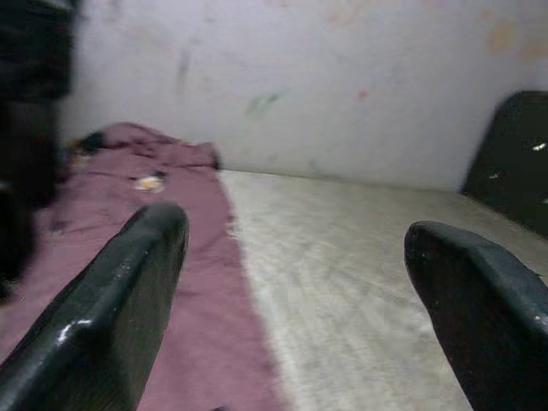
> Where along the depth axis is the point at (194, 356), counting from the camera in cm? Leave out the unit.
54.2
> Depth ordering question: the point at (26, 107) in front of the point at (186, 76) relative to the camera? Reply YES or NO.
YES.
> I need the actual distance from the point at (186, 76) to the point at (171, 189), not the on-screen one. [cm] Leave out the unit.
46.5
